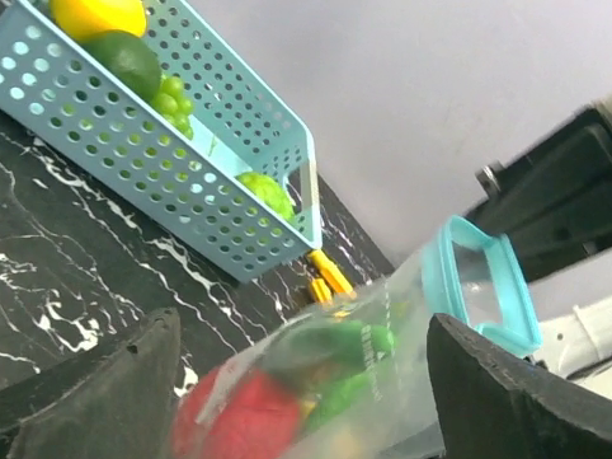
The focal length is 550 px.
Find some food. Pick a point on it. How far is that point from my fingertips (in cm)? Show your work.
Where the fingertips would meet: at (301, 322), depth ≈ 14.9 cm
Food: at (262, 184), depth ≈ 47.4 cm
Ahead = object depth - fingertip depth = 47.4 - 14.9 = 32.5 cm
Right of the fingertips ≈ -3.9 cm
Down from the fingertips ≈ -8.0 cm
Straight-line distance = √(ahead² + right² + down²) = √(32.5² + (-3.9)² + (-8.0)²) = 33.7 cm
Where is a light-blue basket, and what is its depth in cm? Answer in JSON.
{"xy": [37, 76], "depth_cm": 35.9}
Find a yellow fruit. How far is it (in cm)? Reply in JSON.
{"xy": [93, 3], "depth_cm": 44.9}
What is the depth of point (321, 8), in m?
0.774
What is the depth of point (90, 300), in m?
0.359
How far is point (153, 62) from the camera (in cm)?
46.1
